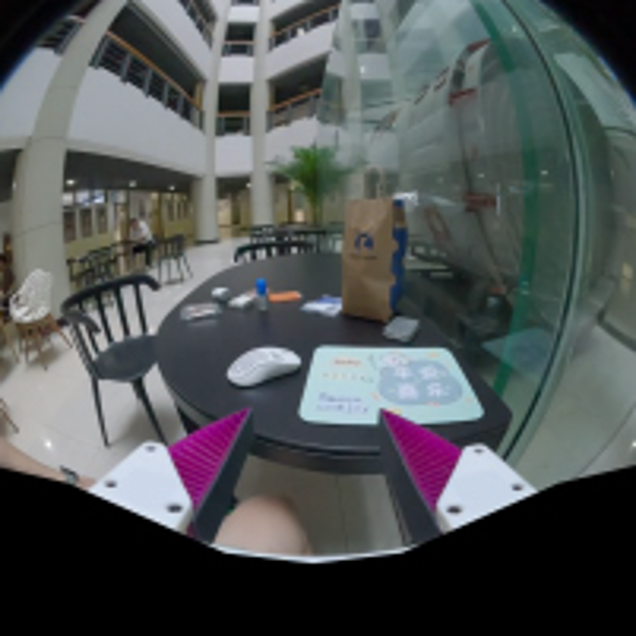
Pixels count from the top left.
Input: What's the camera's distance to the point at <223, 162> in inches? Roughly is fine. Format: JSON
Output: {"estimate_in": 274}
Input: what depth is the brown paper bag at <374, 261> at
[inches] Roughly is fine. Format: JSON
Output: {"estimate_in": 24}
Input: What distance is the dark round table at <219, 324> from the camera at in inches? Roughly is fine. Format: JSON
Output: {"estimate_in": 26}
Input: How far is the black chair at <124, 359> from where the picture was taken in inches? Roughly is fine. Format: JSON
Output: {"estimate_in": 41}
Input: Say the depth of the white mouse at <264, 362>. [inches] Roughly is fine. Format: JSON
Output: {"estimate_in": 17}
Input: From the camera's viewpoint, is the point at <232, 292> closer in than the point at <175, 128>? Format: JSON
Output: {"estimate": true}
Input: Report the depth difference of the point at <257, 118> with respect to the point at <106, 286>. [inches] Roughly is fine. Format: JSON
Output: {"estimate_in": 190}
